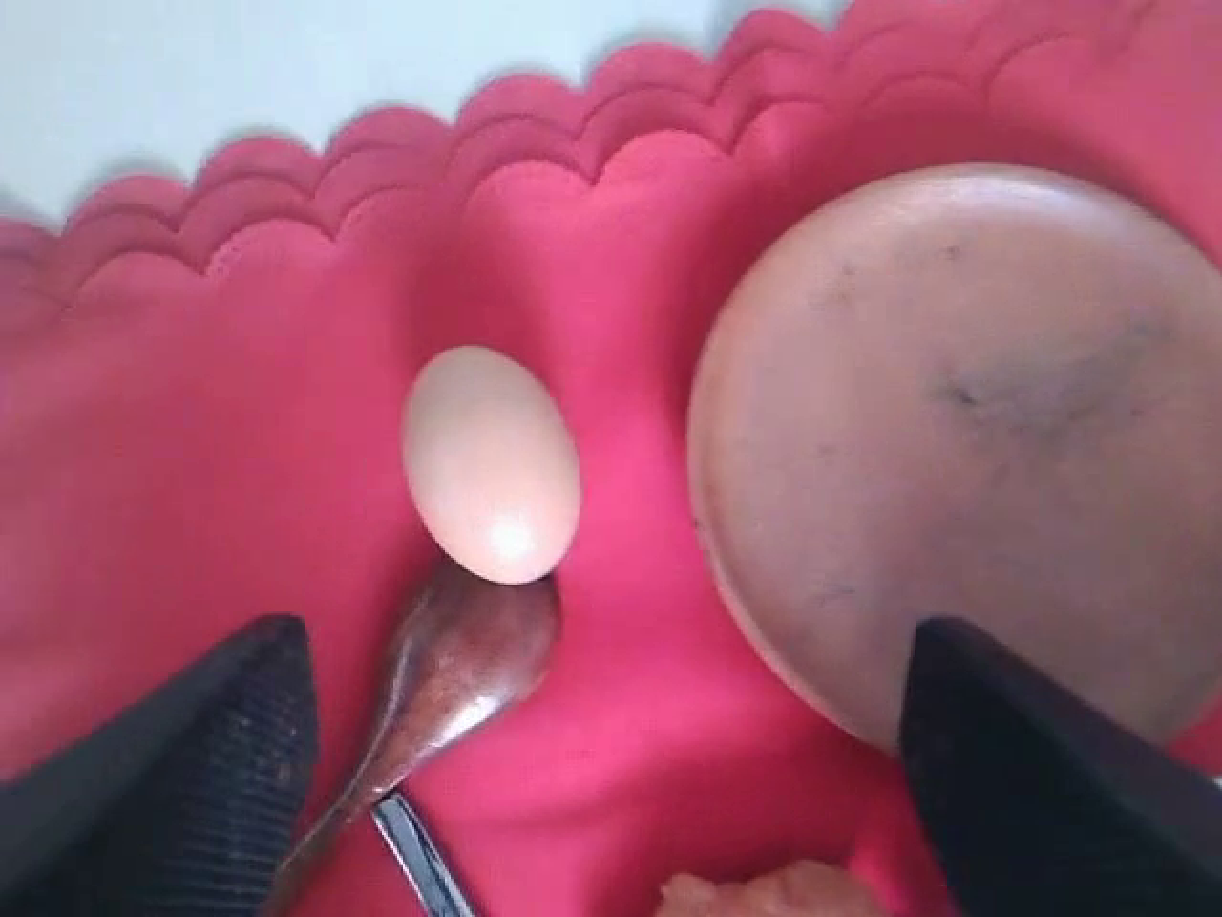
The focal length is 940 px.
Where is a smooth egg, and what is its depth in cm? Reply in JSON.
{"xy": [491, 465], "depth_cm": 21.3}
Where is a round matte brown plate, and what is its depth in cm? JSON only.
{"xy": [974, 440], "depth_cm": 24.2}
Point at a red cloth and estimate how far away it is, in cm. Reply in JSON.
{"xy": [231, 440], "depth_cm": 25.3}
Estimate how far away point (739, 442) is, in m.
0.238
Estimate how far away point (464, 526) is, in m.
0.214
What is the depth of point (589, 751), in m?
0.242
